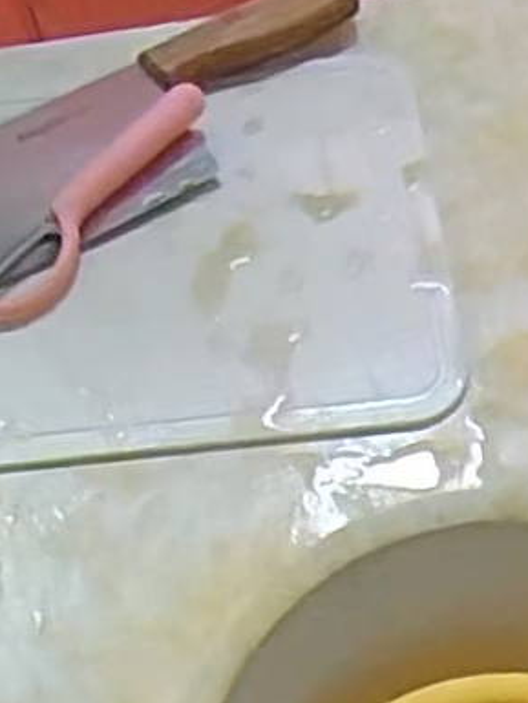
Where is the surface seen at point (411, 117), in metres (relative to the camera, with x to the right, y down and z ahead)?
(0.075, -0.118, 0.555)

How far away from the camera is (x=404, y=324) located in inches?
19.10

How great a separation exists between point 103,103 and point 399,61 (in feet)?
0.505

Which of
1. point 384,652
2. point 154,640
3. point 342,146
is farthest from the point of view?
point 342,146

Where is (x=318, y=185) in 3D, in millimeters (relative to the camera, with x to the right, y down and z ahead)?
(27, -80, 532)

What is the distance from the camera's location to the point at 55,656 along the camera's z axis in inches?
16.69

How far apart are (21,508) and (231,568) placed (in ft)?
0.302

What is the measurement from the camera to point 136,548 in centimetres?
44.3

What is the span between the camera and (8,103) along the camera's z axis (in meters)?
0.569

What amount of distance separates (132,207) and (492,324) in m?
0.176

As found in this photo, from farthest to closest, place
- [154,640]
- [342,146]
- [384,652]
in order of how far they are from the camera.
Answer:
[342,146], [384,652], [154,640]

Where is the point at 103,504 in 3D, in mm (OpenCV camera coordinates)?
(-67, 64, 454)

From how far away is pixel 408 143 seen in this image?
0.546 metres

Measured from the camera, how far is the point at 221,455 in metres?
0.459

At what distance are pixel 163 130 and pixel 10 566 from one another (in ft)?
0.725

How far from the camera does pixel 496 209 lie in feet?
1.703

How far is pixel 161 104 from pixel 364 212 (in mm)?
111

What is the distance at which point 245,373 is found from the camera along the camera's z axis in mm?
476

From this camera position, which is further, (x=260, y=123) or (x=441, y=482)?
(x=260, y=123)

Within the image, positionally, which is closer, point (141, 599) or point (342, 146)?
point (141, 599)

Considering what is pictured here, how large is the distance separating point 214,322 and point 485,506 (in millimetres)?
144

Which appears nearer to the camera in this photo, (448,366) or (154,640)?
(154,640)

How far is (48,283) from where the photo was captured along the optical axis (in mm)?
506
